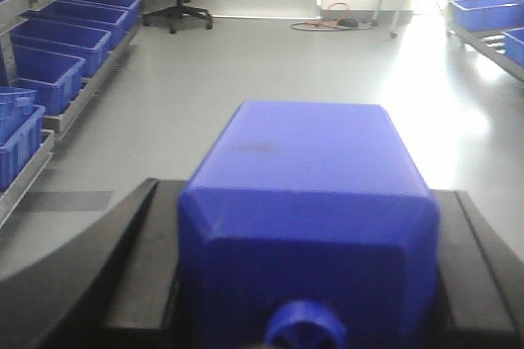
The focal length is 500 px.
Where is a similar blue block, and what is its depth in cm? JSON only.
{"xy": [309, 208], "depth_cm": 7.7}
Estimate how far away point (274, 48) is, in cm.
379.0
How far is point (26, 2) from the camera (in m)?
1.699
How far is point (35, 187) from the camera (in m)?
1.931
